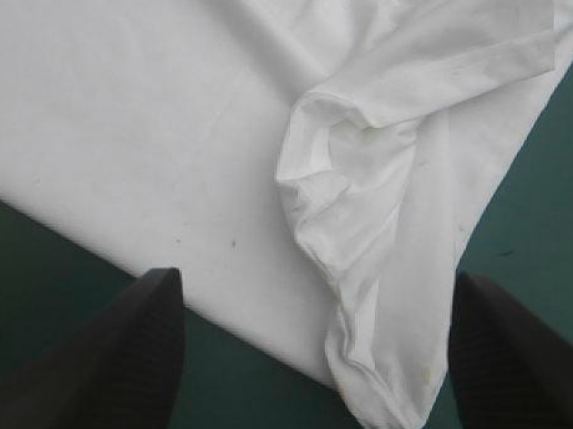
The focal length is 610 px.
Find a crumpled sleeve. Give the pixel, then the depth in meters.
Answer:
(411, 132), 0.292 meters

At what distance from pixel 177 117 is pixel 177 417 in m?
0.14

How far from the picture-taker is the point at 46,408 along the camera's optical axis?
0.08 m

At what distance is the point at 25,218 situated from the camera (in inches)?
11.89

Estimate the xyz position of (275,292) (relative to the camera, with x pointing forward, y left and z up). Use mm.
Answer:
(287, 5, -36)

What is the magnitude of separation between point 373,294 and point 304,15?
0.474ft

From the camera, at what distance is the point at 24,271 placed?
298mm

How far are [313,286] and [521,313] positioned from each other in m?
0.19

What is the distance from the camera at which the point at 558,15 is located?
0.30 m

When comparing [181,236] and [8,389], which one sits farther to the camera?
[181,236]

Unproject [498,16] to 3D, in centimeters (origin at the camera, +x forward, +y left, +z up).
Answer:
(28.4, -10.2, 9.5)

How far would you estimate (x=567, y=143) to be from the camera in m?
0.29

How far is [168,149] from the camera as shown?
0.30m

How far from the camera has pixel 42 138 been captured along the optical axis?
30.8 cm

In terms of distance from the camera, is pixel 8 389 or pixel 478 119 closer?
pixel 8 389

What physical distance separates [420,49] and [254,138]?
0.303 feet

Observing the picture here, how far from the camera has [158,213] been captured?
29.8 cm
